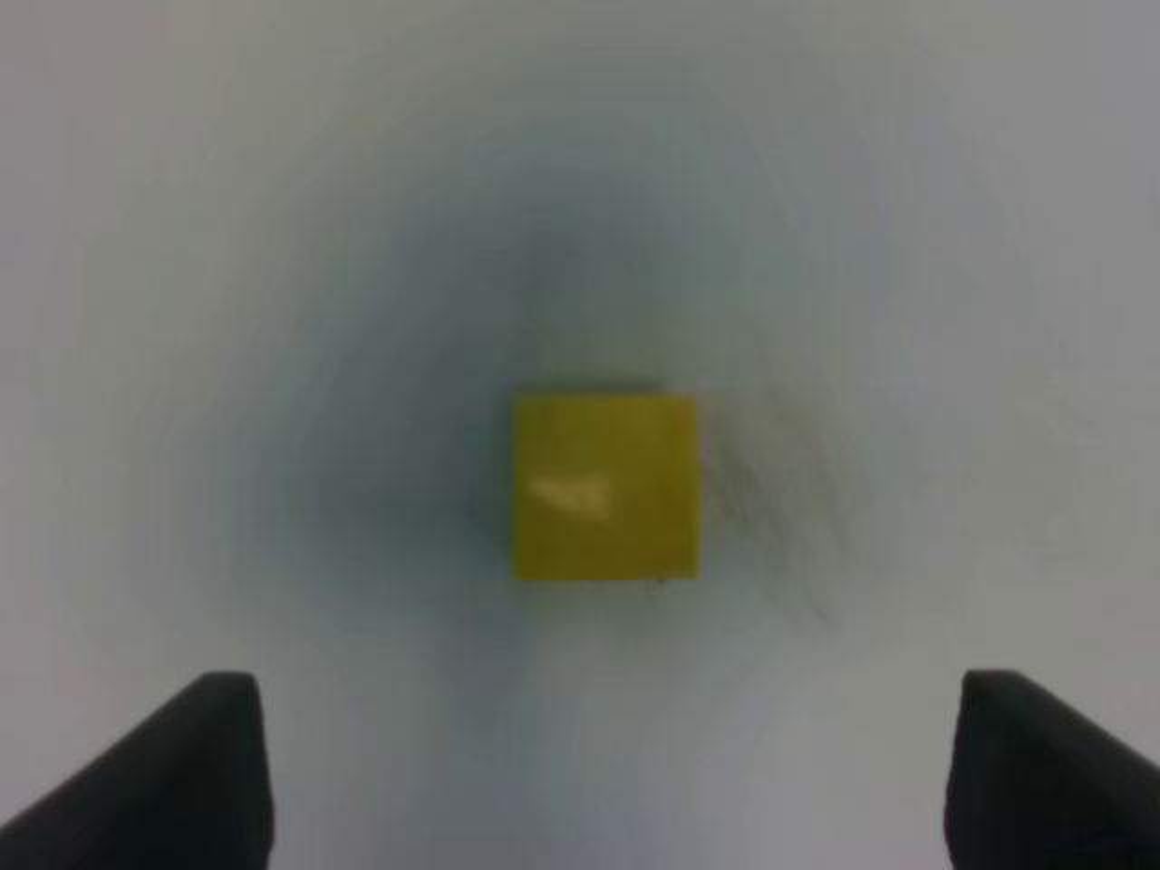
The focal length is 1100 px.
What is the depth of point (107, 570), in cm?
26.3
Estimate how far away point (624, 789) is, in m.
0.273
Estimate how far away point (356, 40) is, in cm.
26.6
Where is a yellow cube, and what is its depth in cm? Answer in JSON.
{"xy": [606, 488], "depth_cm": 23.7}
